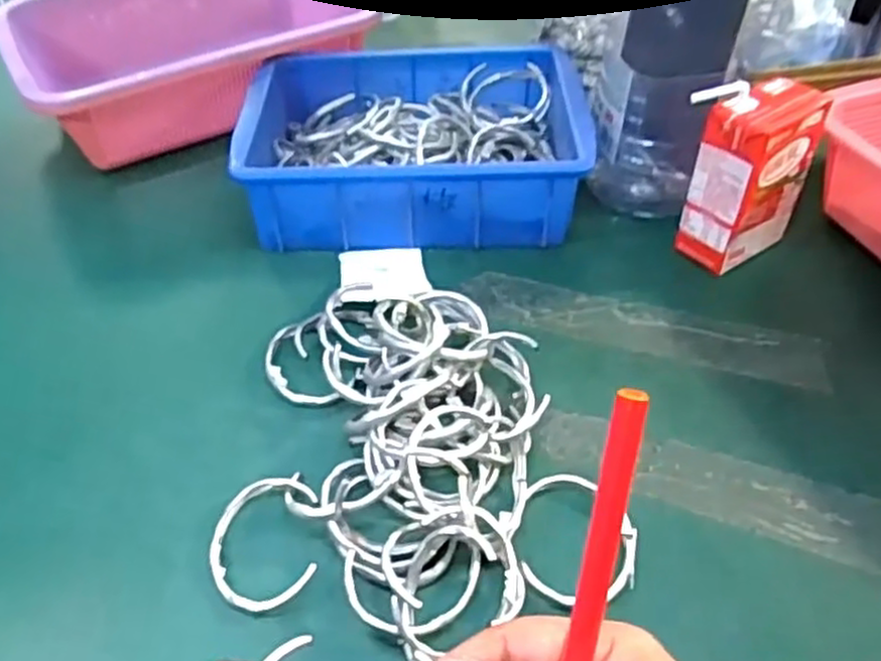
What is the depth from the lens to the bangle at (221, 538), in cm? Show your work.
Edges: (263, 479), (263, 613)
Physical size across the line of sight ~ 6.7 cm
Size in pixels = 613 - 479 = 134 px
Focal length ~ 740 px
Depth = focal length * physical size / size in pixels = 740 * 6.7 / 134 = 37.0 cm
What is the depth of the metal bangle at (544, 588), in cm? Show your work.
Edges: (569, 473), (569, 607)
Physical size across the line of sight ~ 6.6 cm
Size in pixels = 607 - 473 = 134 px
Depth = focal length * physical size / size in pixels = 740 * 6.6 / 134 = 36.4 cm
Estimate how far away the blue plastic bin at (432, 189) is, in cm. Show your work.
Edges: (227, 161), (595, 147)
Physical size across the line of sight ~ 27.9 cm
Size in pixels = sqrt((595 - 227)**2 + (161 - 147)**2) = 368 px
Depth = focal length * physical size / size in pixels = 740 * 27.9 / 368 = 56.1 cm
